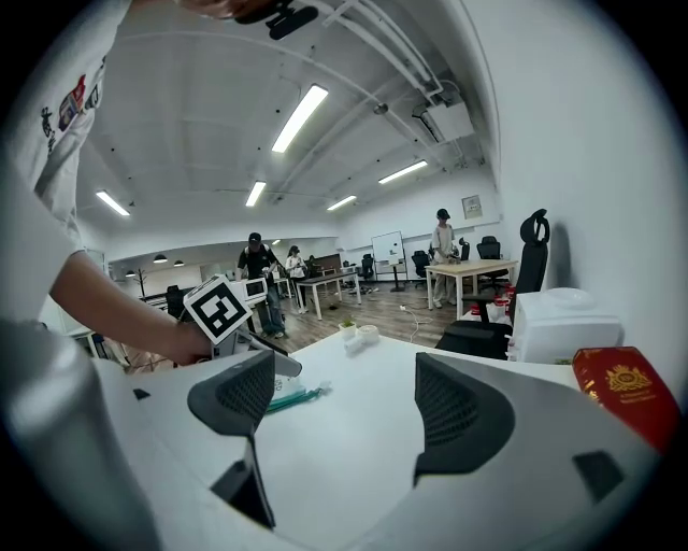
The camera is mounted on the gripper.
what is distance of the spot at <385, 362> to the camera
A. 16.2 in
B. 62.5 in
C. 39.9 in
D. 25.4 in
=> A
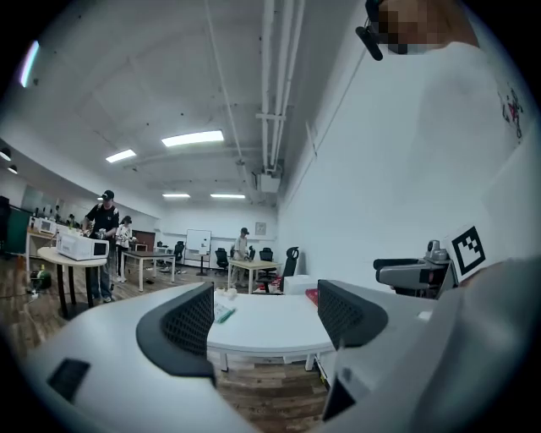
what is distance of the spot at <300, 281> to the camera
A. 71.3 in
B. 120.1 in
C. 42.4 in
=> C
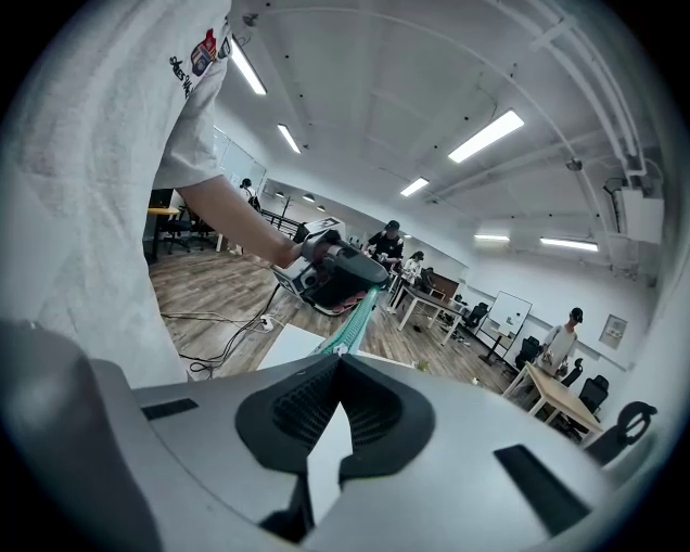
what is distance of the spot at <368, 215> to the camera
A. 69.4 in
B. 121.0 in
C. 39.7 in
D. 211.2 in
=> D
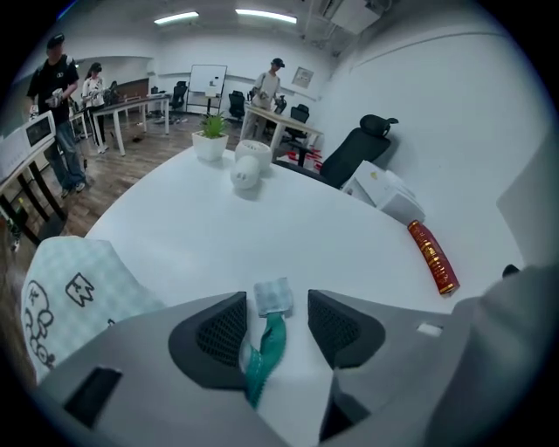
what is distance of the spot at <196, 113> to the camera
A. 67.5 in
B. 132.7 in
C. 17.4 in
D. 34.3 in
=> B
